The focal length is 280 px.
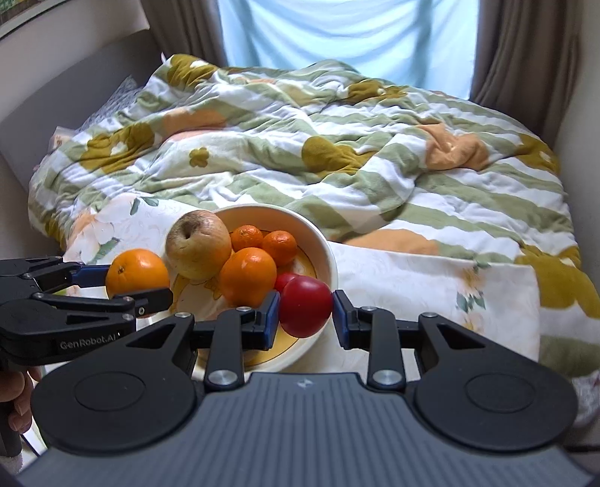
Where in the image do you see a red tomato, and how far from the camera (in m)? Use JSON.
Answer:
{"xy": [306, 307], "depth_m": 0.129}

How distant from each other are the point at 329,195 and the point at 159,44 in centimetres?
151.3

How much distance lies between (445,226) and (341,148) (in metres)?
0.319

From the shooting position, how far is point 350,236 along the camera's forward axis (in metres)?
0.524

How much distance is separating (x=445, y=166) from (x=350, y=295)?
546 mm

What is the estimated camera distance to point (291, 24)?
3.734ft

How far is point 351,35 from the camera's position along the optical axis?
1.090m

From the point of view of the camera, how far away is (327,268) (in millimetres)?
259

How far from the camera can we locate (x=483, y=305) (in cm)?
24.3

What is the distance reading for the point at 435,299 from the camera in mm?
258

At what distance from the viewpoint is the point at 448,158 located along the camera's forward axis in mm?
646

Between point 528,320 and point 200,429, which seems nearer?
point 200,429

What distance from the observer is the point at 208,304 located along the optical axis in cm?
27.3

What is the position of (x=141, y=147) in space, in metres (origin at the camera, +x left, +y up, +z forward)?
(0.592, 0.306, 0.870)

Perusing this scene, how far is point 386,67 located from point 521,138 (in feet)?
2.426

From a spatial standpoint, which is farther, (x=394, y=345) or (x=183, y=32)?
(x=183, y=32)

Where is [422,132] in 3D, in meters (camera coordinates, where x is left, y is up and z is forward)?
(-0.319, 0.264, 0.673)

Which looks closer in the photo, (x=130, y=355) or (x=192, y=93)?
(x=130, y=355)
